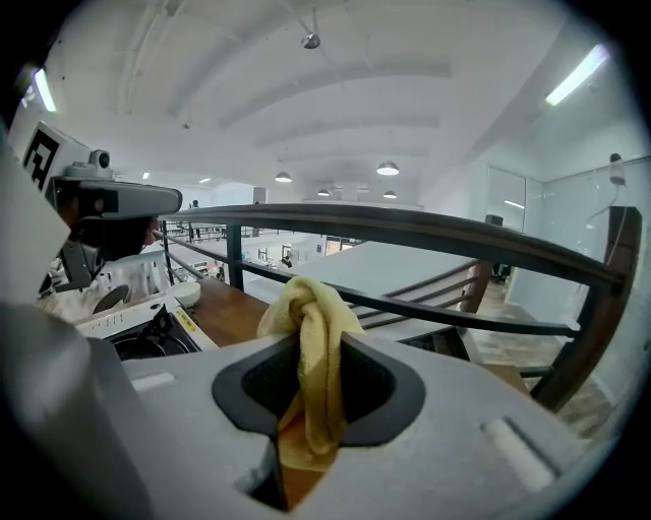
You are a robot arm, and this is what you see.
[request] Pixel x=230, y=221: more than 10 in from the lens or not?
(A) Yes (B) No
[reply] (A)
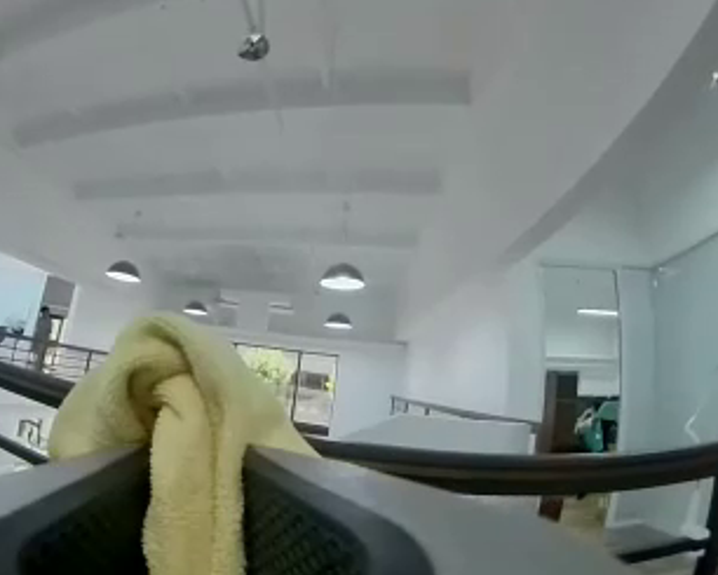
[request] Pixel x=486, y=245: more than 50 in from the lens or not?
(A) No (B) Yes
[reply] (B)
